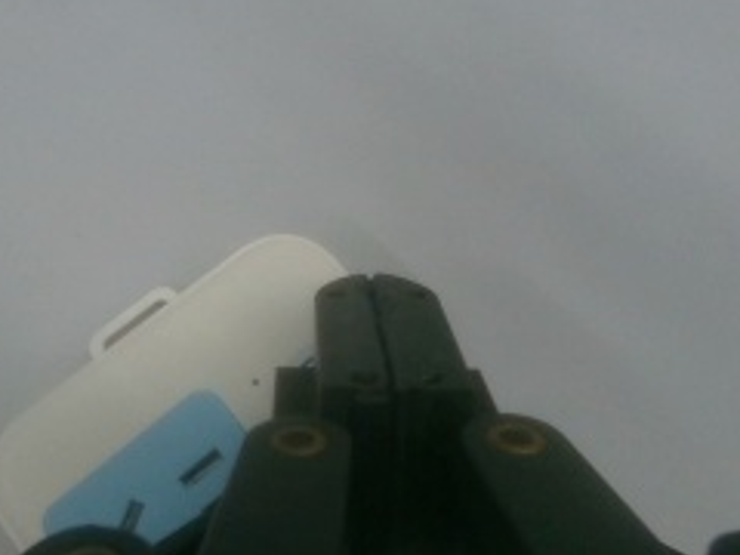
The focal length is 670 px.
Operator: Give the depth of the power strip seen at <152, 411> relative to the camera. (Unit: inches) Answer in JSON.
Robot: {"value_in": 4.3}
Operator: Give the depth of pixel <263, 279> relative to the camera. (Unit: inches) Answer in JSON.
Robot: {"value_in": 4.7}
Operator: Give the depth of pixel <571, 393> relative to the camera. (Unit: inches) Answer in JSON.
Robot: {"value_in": 6.1}
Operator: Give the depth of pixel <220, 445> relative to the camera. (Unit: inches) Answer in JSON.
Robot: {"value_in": 4.3}
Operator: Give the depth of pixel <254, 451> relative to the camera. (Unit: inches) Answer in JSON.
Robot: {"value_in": 2.8}
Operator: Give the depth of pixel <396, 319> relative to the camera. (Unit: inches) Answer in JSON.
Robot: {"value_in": 3.8}
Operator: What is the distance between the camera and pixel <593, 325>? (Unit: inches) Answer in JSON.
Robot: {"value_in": 6.3}
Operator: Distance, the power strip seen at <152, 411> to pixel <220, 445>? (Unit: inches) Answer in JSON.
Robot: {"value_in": 0.5}
